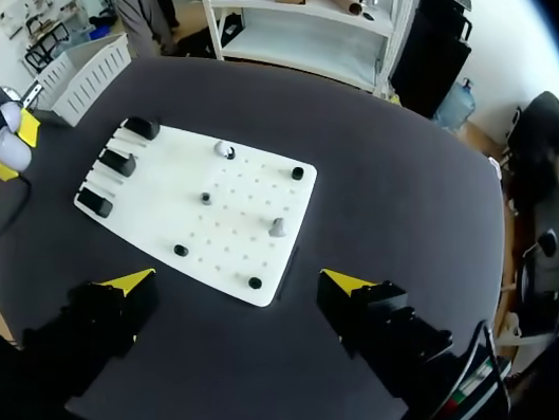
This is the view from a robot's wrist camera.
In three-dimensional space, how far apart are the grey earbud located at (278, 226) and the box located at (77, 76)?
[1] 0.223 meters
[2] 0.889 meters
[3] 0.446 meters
[3] 0.446 meters

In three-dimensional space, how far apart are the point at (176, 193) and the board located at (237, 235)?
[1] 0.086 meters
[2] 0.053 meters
[1] 0.086 meters

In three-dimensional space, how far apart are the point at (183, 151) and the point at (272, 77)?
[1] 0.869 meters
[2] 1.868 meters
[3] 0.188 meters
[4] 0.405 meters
[3] 0.188 meters

